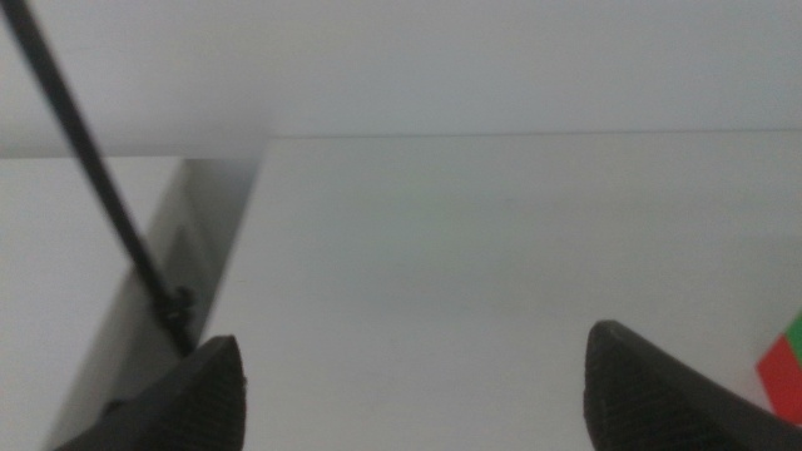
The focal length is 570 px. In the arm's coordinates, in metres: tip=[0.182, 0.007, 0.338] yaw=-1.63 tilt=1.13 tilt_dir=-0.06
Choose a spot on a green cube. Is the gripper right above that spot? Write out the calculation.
Green cube: pixel (796, 337)
Going straight down, the gripper lands: below the picture
Gap right in the picture ≈ 0.281 m
Gap up in the picture ≈ 0.166 m
Picture right, in the arm's axes = (cos(yaw), sin(yaw)) = (cos(-1.63), sin(-1.63)) = (-0.059, -0.998)
Picture up, in the arm's axes = (-sin(yaw), cos(yaw)) = (0.998, -0.059)
Move = gap right * picture right + gap up * picture up = 0.281 * (-0.059, -0.998) + 0.166 * (0.998, -0.059) = (0.149, -0.290) m
Goal = tip + move = (0.182, 0.007) + (0.149, -0.290) = (0.331, -0.283) m
Length of the move = sqrt(0.149^2 + (-0.290)^2) = 0.326 m
Lined up (within 0.02 m)? 0.326 >= 0.02, so no
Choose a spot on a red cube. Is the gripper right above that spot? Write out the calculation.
Red cube: pixel (786, 377)
Going straight down, the gripper lands: below the picture
Gap right in the picture ≈ 0.277 m
Gap up in the picture ≈ 0.148 m
Picture right, in the arm's axes = (cos(yaw), sin(yaw)) = (cos(-1.63), sin(-1.63)) = (-0.059, -0.998)
Picture up, in the arm's axes = (-sin(yaw), cos(yaw)) = (0.998, -0.059)
Move = gap right * picture right + gap up * picture up = 0.277 * (-0.059, -0.998) + 0.148 * (0.998, -0.059) = (0.131, -0.285) m
Goal = tip + move = (0.182, 0.007) + (0.131, -0.285) = (0.313, -0.278) m
Length of the move = sqrt(0.131^2 + (-0.285)^2) = 0.314 m
Lined up (within 0.02 m)? 0.314 >= 0.02, so no
